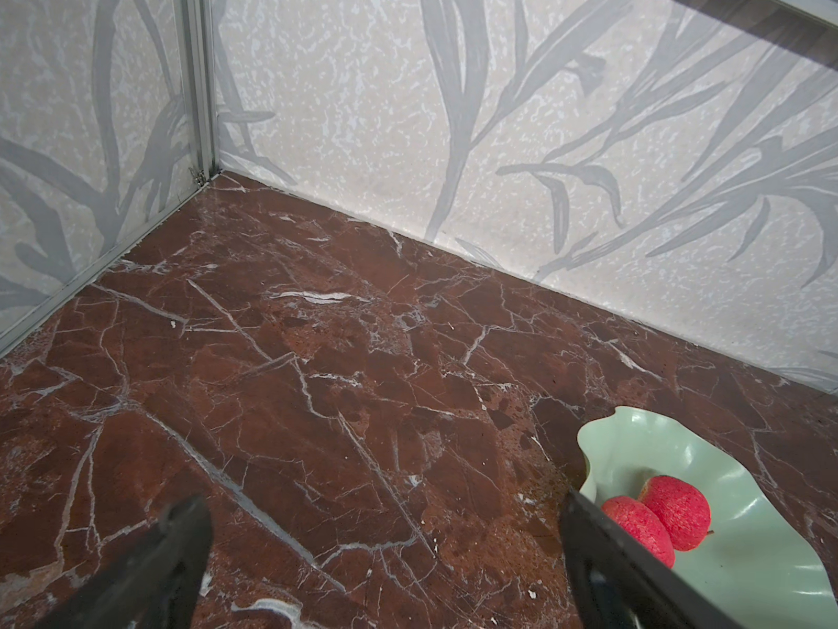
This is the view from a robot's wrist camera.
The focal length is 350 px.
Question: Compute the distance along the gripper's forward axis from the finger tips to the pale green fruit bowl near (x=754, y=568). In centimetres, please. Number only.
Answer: 12.5

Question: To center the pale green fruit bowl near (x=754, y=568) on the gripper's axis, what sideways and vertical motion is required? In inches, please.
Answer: 13.5 right / 10.0 down

